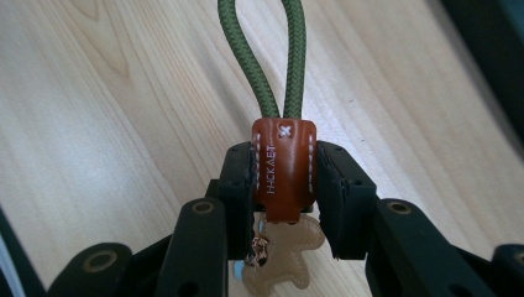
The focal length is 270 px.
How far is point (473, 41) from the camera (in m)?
0.15
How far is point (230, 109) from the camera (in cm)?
15.6
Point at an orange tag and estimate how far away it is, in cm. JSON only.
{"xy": [284, 136], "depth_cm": 9.3}
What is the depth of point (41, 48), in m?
0.16
